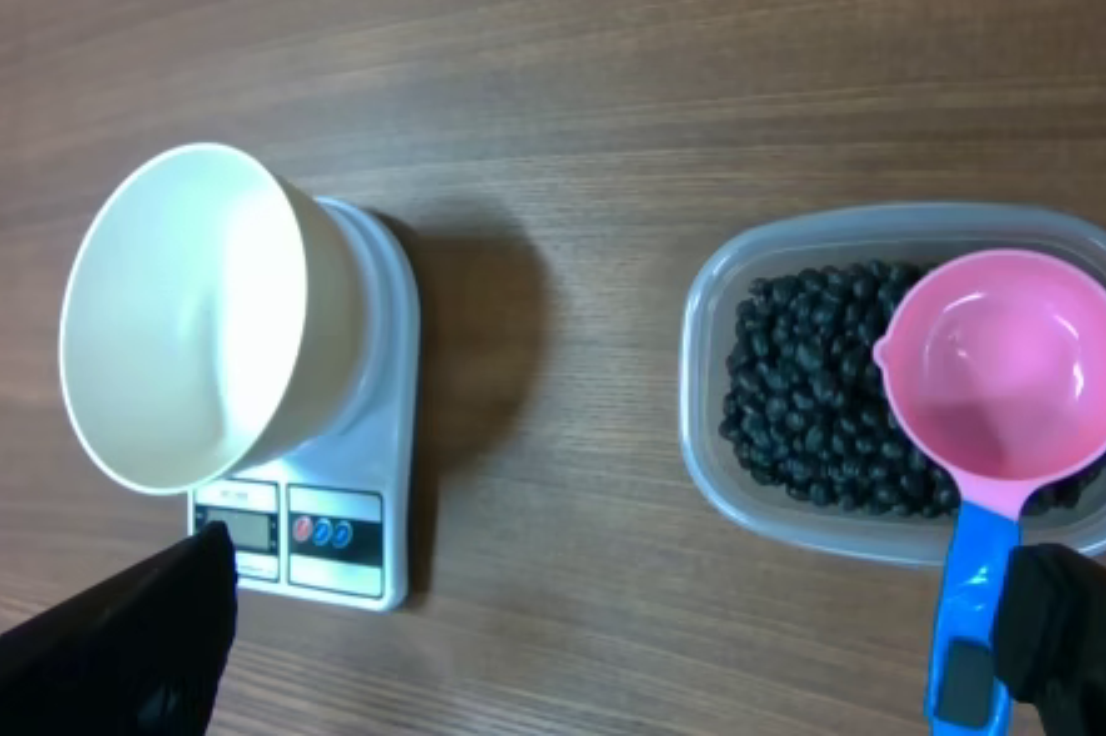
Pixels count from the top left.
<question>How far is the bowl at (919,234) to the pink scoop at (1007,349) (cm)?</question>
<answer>4.9 cm</answer>
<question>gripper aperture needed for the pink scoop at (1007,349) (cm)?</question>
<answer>7.4 cm</answer>
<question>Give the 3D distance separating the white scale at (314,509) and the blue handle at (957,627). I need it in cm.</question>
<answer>32.7 cm</answer>
